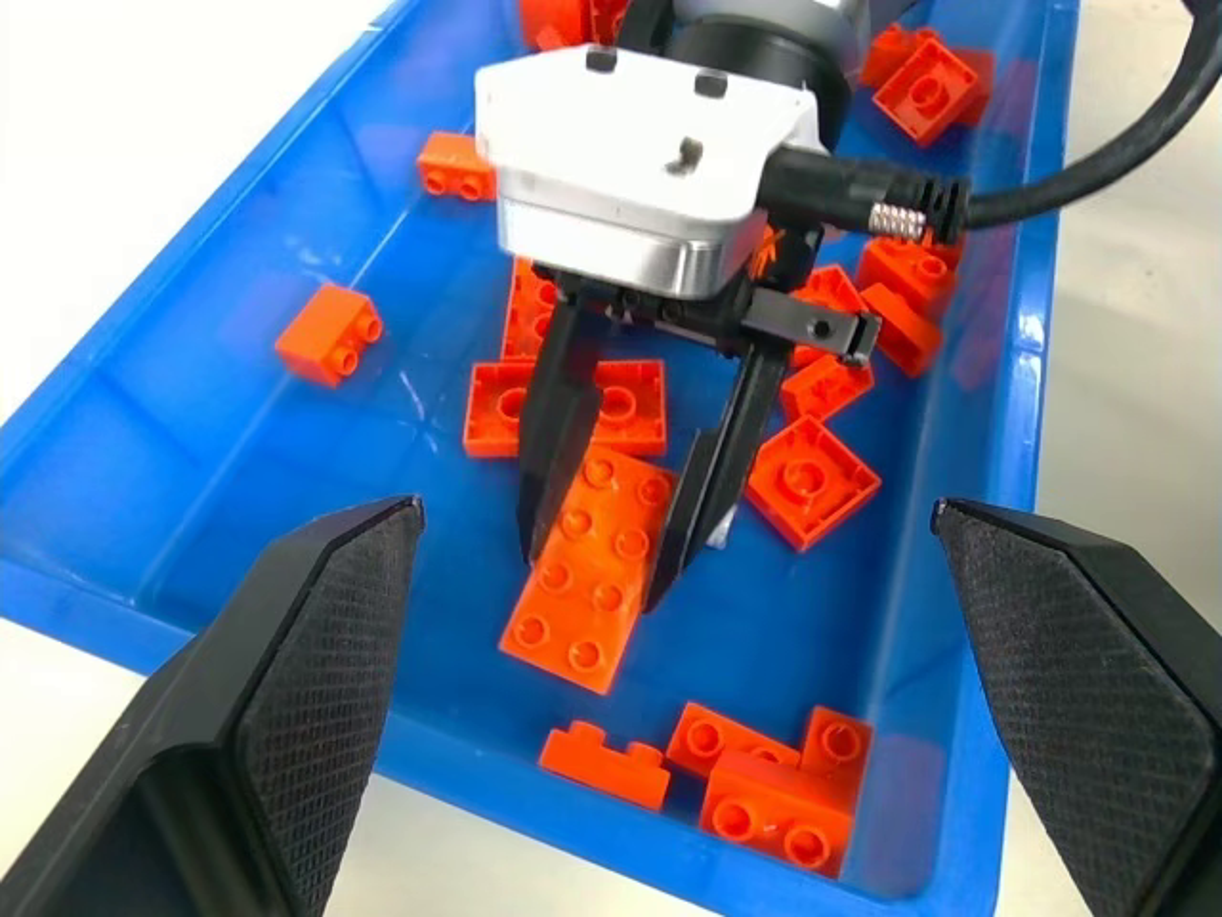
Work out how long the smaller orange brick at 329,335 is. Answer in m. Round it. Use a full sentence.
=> Measured end to end, the smaller orange brick at 329,335 is approximately 0.03 m.
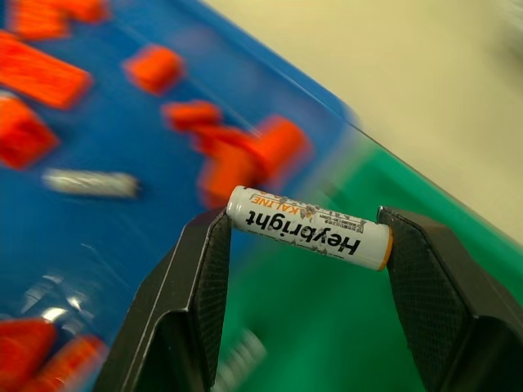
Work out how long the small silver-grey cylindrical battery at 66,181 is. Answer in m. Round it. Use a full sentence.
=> Measured end to end, the small silver-grey cylindrical battery at 66,181 is approximately 0.06 m.
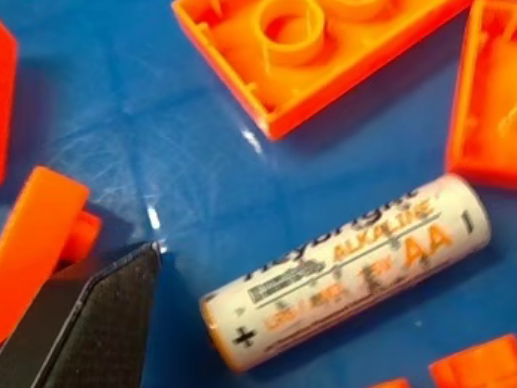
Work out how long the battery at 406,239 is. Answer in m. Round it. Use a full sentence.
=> Measured end to end, the battery at 406,239 is approximately 0.05 m.
